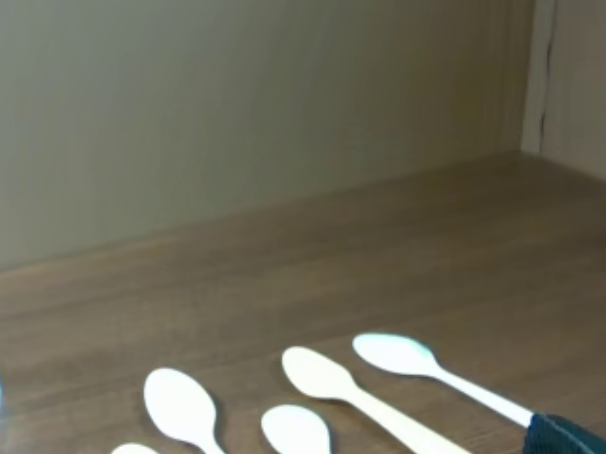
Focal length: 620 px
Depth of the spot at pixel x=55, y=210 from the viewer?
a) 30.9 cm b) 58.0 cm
b
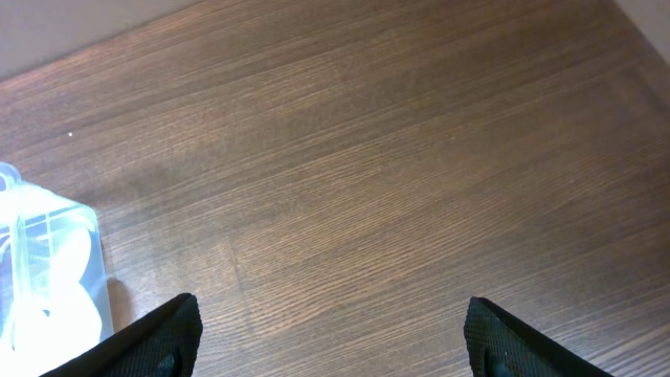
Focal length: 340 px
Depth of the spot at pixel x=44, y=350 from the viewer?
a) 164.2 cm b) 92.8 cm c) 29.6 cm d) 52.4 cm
c
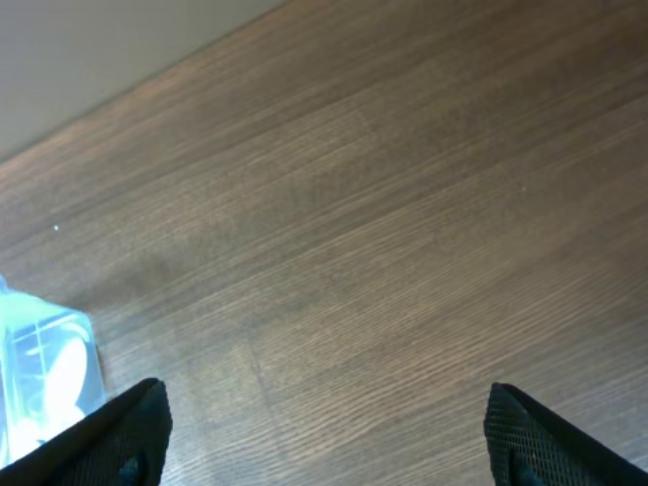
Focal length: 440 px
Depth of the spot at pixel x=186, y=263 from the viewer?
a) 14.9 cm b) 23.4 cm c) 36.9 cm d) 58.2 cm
c
